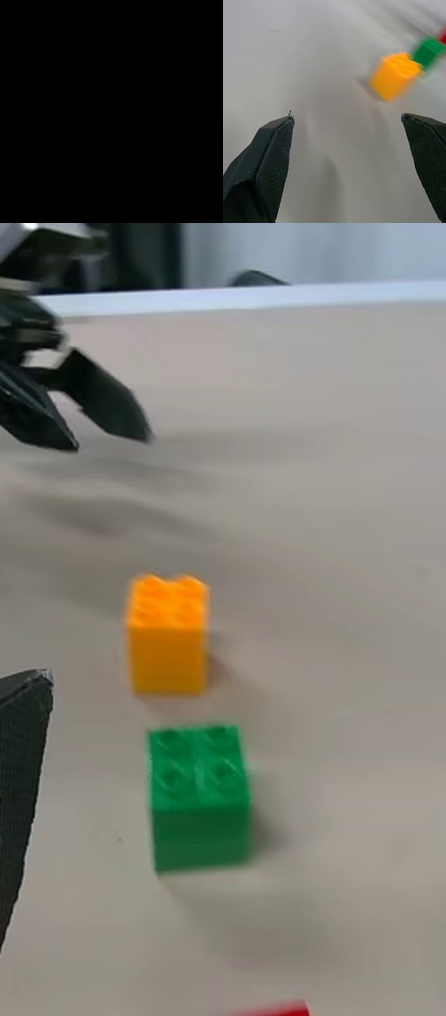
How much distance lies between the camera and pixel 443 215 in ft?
0.22

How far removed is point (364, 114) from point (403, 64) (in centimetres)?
6.4

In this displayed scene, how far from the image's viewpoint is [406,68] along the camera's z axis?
18.1cm

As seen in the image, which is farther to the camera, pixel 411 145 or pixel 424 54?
pixel 424 54

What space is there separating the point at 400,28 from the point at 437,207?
0.32 metres

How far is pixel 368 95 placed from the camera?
0.677ft

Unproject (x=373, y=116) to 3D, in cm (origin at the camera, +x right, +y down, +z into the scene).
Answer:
(4.0, 0.6, 19.0)

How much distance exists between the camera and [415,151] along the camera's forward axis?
0.293ft

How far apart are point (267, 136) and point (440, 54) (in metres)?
0.23

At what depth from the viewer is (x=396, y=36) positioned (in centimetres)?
30.0

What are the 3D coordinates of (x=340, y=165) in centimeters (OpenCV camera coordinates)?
(0.5, 4.4, 14.9)

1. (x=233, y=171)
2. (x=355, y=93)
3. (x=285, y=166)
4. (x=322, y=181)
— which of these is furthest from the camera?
(x=355, y=93)

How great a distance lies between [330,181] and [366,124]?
2.67 inches

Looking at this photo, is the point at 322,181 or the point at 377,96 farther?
the point at 377,96

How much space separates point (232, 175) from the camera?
5.7cm

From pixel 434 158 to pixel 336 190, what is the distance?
0.09 m

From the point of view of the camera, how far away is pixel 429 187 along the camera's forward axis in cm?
7.5

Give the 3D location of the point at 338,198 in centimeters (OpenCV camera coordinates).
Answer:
(0.3, 6.3, 13.1)

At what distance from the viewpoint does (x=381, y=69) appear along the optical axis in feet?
0.63

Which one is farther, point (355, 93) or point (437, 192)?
point (355, 93)

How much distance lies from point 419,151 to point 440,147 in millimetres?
17

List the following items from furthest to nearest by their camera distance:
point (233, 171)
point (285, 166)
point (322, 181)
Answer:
point (322, 181) → point (285, 166) → point (233, 171)

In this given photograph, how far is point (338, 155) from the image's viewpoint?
0.15m
